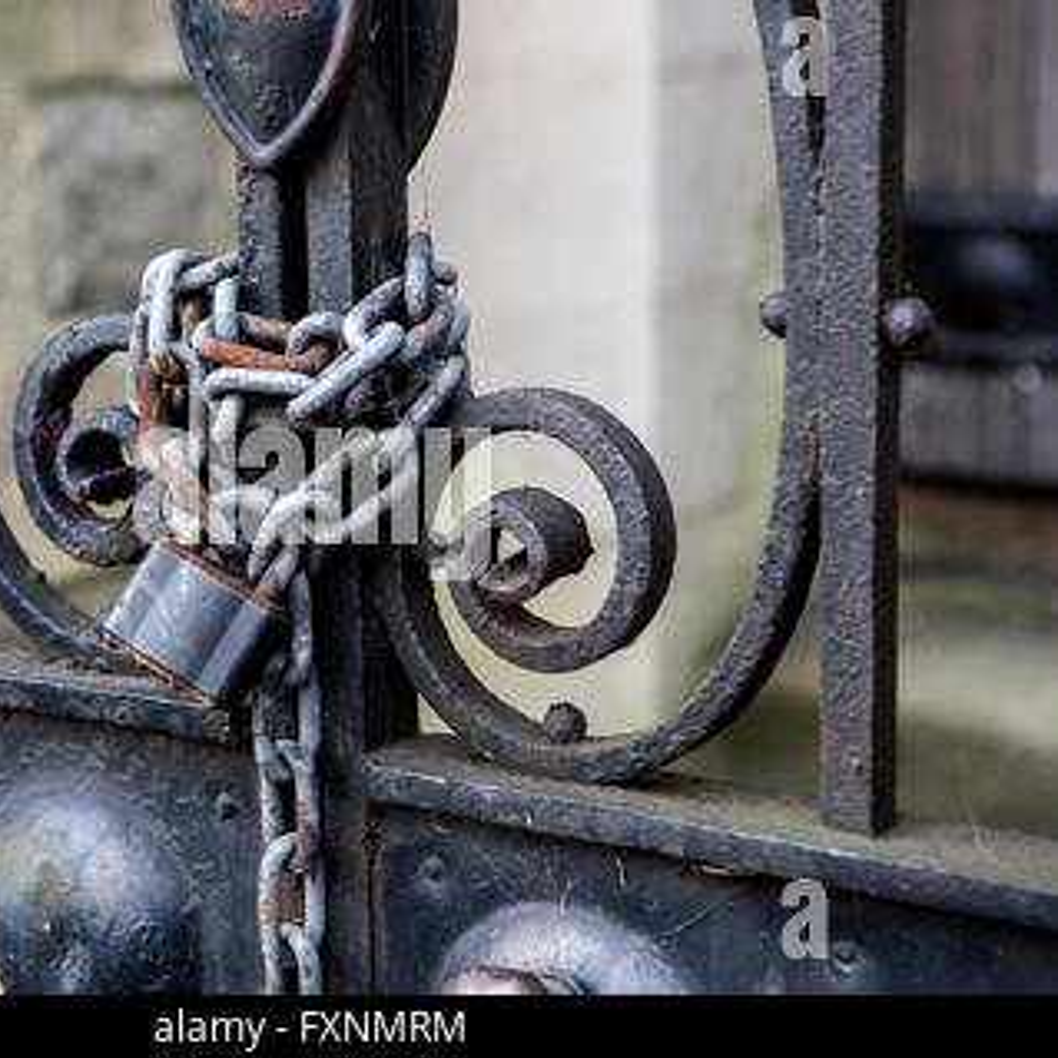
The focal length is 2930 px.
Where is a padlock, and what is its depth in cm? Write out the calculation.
Position in the image: (197, 625)
Opposite edges: (127, 588), (266, 658)
Apparent size = sqrt((266 - 127)^2 + (658 - 588)^2) = 156 px
Physical size ≈ 6.0 cm
Distance = focal length * physical size / apparent size = 2930 * 6.0 / 156 = 112.7 cm
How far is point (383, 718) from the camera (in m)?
1.183
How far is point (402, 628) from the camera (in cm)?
115.8
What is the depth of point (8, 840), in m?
1.269
